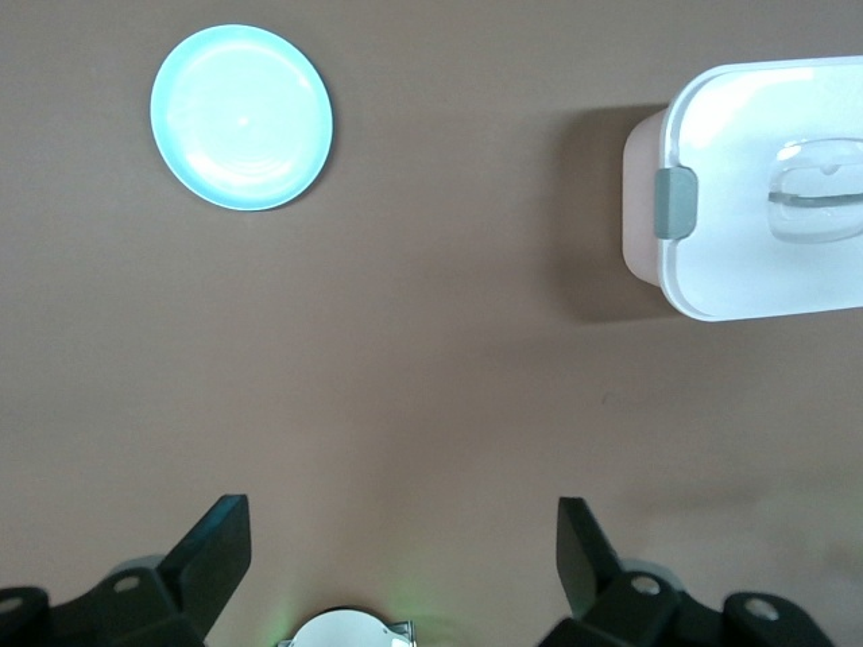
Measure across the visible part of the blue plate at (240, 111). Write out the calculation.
Physical size ≈ 18.6 cm
Opposite edges: (151, 117), (332, 117)
Size in pixels = 332 - 151 = 181 px
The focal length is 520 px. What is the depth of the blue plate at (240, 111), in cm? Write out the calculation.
Depth = focal length · physical size / size in pixels = 520 · 18.6 / 181 = 53.4 cm
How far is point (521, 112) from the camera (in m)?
0.597
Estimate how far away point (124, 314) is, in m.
0.592
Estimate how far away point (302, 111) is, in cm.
56.5
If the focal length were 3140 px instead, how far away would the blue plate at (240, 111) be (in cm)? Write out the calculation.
Depth = focal length · physical size / size in pixels = 3140 · 18.6 / 181 = 322.7 cm
